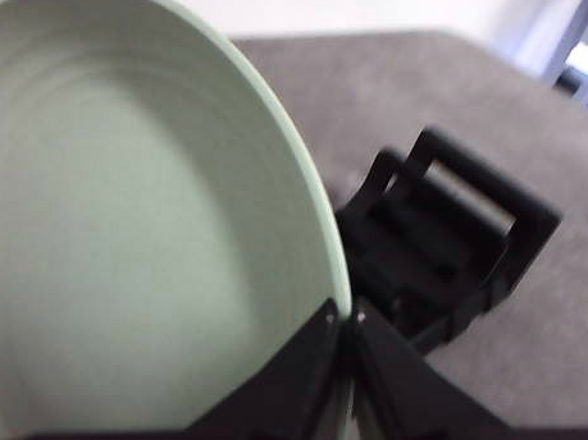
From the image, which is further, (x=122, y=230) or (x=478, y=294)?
(x=478, y=294)

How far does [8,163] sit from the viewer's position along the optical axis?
0.19 metres

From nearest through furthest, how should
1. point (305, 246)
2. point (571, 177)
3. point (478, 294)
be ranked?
point (305, 246), point (478, 294), point (571, 177)

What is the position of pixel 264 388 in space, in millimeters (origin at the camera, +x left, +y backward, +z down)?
(4, -91, 26)

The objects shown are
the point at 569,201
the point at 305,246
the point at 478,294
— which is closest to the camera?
the point at 305,246

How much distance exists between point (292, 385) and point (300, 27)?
694 millimetres

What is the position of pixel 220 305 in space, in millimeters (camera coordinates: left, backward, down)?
(21, -170, 24)

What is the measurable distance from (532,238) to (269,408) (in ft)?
1.13

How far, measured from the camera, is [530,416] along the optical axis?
0.34m

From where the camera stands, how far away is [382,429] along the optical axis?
3.49 inches

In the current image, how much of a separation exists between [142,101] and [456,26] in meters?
0.92

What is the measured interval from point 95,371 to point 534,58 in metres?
1.33

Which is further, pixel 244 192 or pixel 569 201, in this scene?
pixel 569 201

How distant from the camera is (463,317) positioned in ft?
1.23

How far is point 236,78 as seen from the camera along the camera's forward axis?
15.1 centimetres

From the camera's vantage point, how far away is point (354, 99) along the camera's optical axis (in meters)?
0.63

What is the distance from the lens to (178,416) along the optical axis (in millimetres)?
173

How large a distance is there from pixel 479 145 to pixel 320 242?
1.751 feet

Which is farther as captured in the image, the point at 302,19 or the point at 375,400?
the point at 302,19

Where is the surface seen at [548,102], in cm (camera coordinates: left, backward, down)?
(-35.9, -79.0, -16.5)

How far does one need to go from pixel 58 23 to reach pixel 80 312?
3.34 inches

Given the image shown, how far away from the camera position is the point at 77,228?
0.18 meters

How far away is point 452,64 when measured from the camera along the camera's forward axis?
813mm
